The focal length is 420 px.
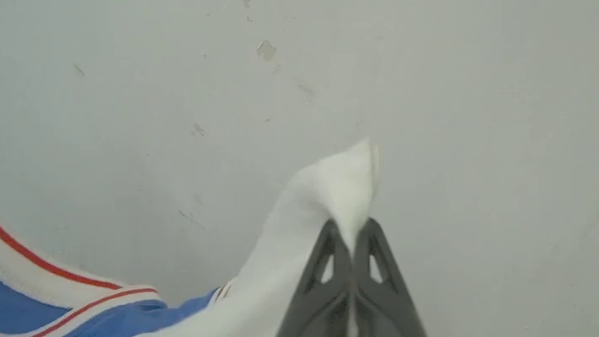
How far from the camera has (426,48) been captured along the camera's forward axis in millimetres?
357

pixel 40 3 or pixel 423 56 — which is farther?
pixel 40 3

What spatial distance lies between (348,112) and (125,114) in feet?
0.709

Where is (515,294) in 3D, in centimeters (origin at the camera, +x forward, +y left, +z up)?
(39.9, -21.9, -12.9)

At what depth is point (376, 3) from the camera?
357 mm

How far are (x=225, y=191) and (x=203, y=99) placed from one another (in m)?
0.092

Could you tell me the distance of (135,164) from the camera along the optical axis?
441mm

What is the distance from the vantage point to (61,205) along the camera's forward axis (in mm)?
473

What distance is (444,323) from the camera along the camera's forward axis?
42.5cm

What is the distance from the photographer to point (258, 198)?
0.424 meters

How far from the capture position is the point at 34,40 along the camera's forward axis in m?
0.428

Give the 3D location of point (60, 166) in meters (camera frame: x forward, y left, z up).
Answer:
(0.459, 0.244, 0.002)

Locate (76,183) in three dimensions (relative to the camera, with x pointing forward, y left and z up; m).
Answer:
(0.461, 0.229, -0.016)

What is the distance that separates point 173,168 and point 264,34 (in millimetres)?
160

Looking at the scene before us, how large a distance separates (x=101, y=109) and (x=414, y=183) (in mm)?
311

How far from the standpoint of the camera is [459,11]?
343 mm

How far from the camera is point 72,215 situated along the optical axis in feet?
1.557

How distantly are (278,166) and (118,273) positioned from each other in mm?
229

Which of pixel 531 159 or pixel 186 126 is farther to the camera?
pixel 186 126

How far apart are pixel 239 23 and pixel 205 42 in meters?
0.037

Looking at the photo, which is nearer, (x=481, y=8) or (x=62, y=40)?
(x=481, y=8)
